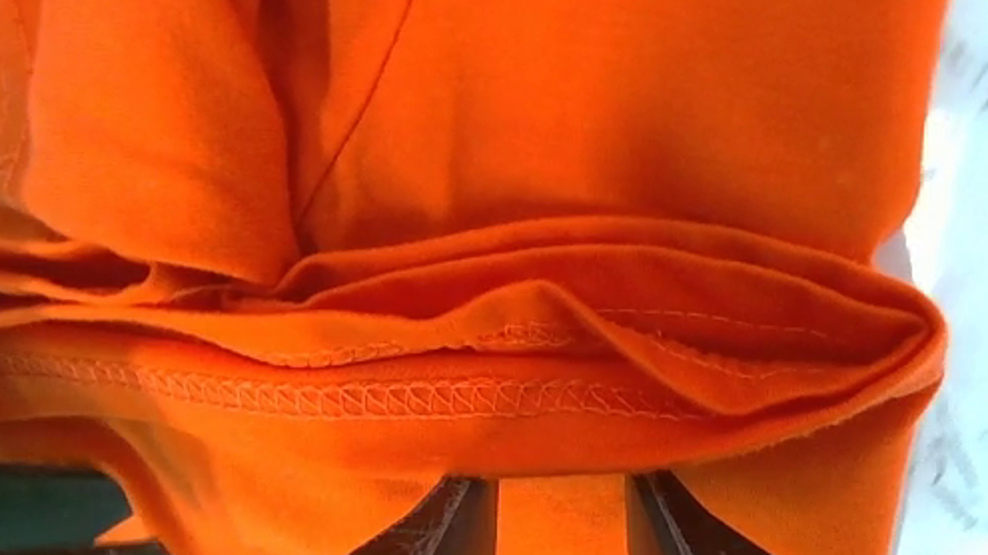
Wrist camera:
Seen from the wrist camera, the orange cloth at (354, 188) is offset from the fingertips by 3.3 cm to the left.
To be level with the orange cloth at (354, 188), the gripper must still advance 2.4 cm.
